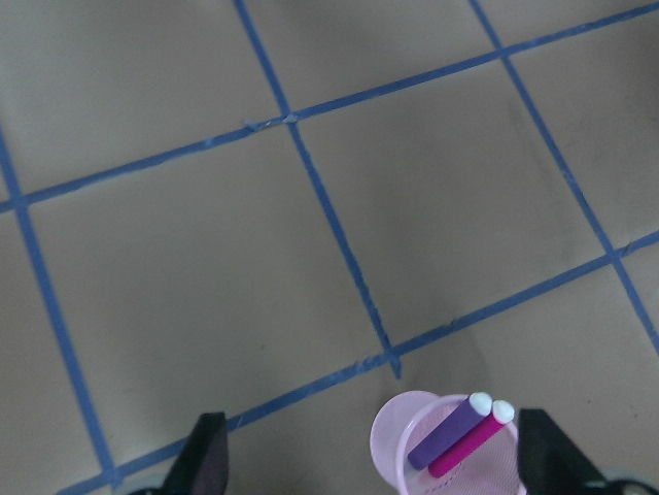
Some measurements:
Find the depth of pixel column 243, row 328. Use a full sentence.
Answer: The camera is separated from pixel column 243, row 328 by 15.9 inches.
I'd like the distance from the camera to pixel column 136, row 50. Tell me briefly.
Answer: The camera depth at pixel column 136, row 50 is 17.5 inches.
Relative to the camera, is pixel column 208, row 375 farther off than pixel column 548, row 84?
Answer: No.
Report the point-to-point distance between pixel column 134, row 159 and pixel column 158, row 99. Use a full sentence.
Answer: The direct distance between pixel column 134, row 159 and pixel column 158, row 99 works out to 2.4 inches.
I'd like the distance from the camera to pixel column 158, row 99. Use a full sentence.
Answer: Seen from the camera, pixel column 158, row 99 lies at a depth of 17.2 inches.
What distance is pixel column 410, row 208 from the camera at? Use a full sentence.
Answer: Pixel column 410, row 208 appears at a camera distance of 17.6 inches.
